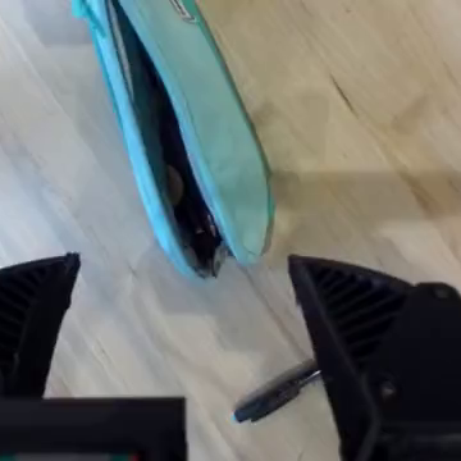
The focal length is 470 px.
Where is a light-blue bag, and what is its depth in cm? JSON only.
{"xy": [192, 145], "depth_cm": 27.3}
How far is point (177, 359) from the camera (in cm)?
38.9
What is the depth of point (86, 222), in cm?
39.0
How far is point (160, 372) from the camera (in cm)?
39.3
